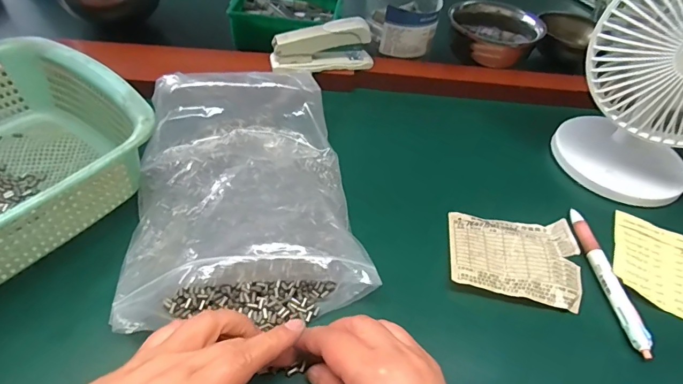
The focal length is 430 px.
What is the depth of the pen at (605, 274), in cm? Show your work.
Edges: (570, 208), (651, 360)
True size across the view ≈ 14.6 cm
Size in pixels = sqrt((651 - 570)^2 + (360 - 208)^2) = 172 px
Distance from the camera = focal length * true size / size in pixels = 430 * 14.6 / 172 = 36.5 cm
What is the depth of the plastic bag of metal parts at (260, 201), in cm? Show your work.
Edges: (117, 283), (380, 282)
True size across the view ≈ 22.5 cm
Size in pixels = sqrt((380 - 117)^2 + (283 - 282)^2) = 263 px
Distance from the camera = focal length * true size / size in pixels = 430 * 22.5 / 263 = 36.8 cm
